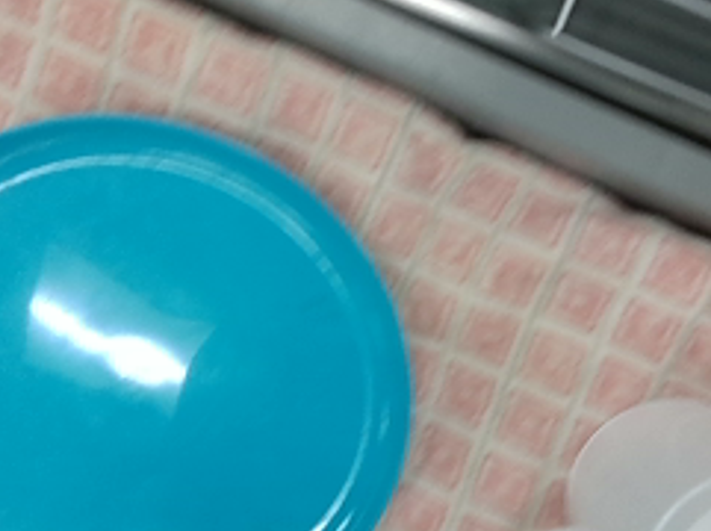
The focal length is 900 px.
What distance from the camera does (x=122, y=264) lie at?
0.286 metres

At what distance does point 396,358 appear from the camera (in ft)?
0.925

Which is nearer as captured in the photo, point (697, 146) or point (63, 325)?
point (697, 146)

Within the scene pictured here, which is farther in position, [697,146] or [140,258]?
[140,258]

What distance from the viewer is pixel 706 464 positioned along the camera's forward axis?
22.8 centimetres

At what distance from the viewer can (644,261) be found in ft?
0.905

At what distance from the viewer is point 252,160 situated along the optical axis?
0.273 metres

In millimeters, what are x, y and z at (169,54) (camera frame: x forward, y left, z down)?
(276, 56, -63)

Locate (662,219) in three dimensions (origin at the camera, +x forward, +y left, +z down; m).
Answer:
(0.282, -0.096, -0.014)

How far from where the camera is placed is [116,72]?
0.281 m

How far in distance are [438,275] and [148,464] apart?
0.112m

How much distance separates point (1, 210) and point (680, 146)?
0.668 ft

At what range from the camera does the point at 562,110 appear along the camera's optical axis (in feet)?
0.841

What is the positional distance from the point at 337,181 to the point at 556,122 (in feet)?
0.225

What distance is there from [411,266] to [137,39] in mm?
108

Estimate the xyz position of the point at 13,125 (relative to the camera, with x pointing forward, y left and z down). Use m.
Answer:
(0.285, 0.105, -0.043)

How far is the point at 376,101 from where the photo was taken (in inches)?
10.81

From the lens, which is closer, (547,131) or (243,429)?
(547,131)

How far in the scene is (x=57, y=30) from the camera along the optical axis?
0.917 feet

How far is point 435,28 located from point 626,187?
2.94 inches

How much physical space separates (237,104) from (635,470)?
0.159m
